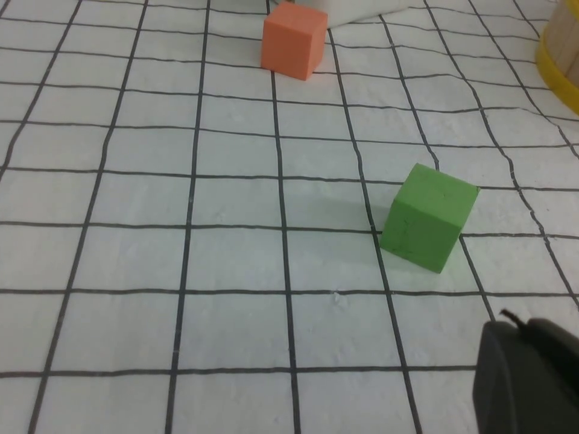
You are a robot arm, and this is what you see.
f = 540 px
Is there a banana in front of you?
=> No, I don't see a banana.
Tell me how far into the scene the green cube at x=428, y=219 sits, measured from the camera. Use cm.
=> ~25.4 centimeters
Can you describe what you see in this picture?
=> A green block and an orange block sit on a light surface marked with a grid of dark lines, with part of a yellow object and a white object at the top and part of a dark gripper at the lower right.
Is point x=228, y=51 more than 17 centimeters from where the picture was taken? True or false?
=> True
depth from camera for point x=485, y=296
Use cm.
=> ~26.4 centimeters
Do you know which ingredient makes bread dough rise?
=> Yeast.
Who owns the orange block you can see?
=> I can't tell from the photo.
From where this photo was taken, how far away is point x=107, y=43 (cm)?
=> ~39.4 centimeters
